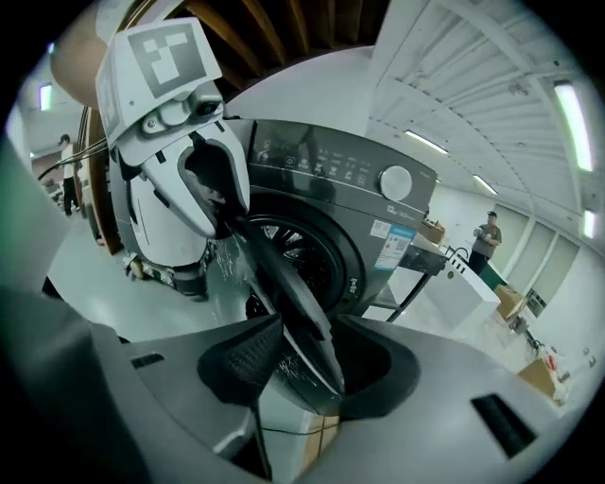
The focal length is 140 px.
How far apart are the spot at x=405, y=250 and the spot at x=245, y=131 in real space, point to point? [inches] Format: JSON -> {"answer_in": 18.2}
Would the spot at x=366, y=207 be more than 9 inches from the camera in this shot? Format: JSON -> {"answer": true}
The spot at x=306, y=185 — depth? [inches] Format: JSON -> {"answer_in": 11.2}
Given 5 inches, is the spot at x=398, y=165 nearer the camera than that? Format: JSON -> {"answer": false}
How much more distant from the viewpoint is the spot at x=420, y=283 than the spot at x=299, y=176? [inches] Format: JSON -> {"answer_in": 24.7}
